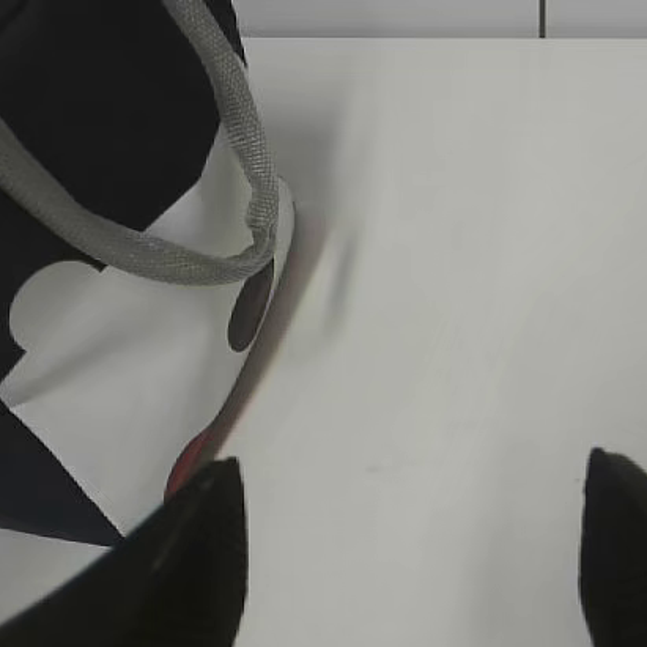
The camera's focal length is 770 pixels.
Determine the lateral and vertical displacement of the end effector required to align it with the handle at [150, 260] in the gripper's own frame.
3.9 in to the left and 0.9 in down
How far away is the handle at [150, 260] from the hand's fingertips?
about 8.7 in
